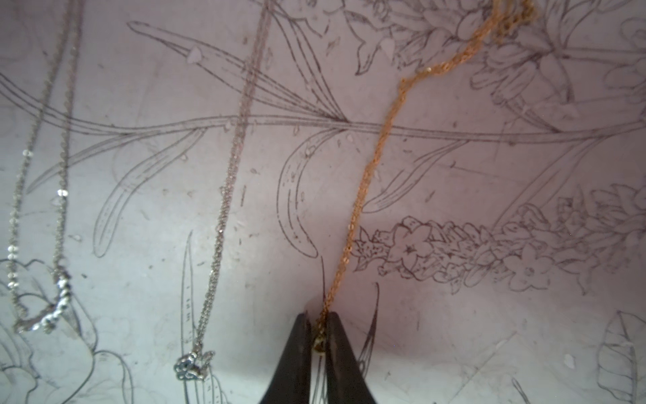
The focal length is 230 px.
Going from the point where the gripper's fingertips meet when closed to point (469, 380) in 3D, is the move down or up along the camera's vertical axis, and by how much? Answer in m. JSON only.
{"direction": "down", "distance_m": 0.026}

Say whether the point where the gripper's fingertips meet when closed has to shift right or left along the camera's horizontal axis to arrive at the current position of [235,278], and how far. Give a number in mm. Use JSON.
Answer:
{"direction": "left", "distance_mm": 35}

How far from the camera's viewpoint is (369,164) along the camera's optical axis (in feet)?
0.289

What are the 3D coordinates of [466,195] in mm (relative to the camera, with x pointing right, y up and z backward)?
(60, 1, -90)

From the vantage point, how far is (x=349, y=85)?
0.084 m

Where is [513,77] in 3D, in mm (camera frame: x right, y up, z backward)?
(73, 42, -84)

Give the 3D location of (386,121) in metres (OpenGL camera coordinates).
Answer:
(0.026, 0.027, -0.086)

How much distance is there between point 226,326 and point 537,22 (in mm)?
163

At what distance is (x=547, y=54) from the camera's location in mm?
83

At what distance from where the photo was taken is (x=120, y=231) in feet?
0.298

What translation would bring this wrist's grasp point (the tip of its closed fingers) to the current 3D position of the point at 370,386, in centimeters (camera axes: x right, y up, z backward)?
(2.3, -2.9, -0.7)

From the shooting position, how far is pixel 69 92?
0.272 feet

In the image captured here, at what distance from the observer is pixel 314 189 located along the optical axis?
0.089 meters

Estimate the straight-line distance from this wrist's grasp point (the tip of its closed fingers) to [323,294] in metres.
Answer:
0.013

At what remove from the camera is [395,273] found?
95 millimetres

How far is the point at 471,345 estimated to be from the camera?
0.100 m

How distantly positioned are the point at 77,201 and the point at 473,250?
0.525 feet

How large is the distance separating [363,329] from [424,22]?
114 mm

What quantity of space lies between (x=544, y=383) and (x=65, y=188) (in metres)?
0.218

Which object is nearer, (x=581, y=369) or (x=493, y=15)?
(x=493, y=15)

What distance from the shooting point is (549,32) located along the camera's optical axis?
82 millimetres

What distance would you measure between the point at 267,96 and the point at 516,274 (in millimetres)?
122

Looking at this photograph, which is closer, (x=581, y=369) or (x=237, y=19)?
(x=237, y=19)

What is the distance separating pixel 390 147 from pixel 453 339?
0.083 metres
